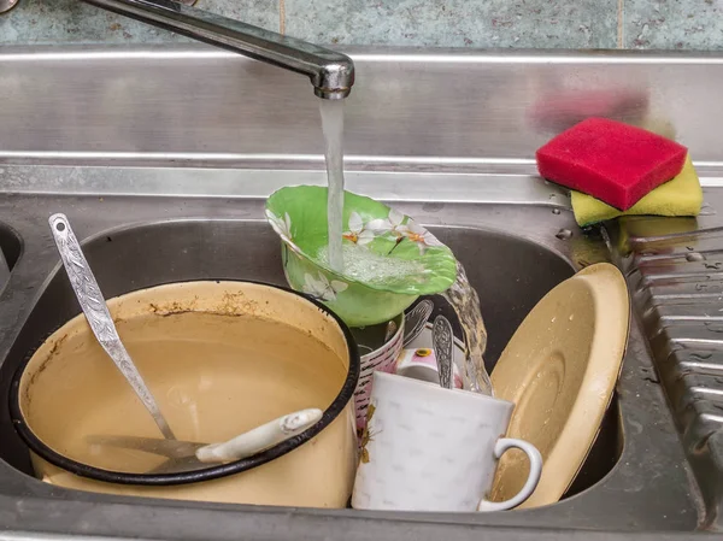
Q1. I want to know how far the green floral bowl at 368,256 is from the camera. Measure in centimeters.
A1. 97.9

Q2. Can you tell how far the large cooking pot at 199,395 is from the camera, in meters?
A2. 0.911

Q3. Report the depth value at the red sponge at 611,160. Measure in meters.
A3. 1.009

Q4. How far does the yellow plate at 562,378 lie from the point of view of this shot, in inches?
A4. 35.1

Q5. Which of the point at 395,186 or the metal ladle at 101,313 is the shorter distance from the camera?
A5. metal ladle at 101,313

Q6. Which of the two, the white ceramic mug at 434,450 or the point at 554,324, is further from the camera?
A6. point at 554,324

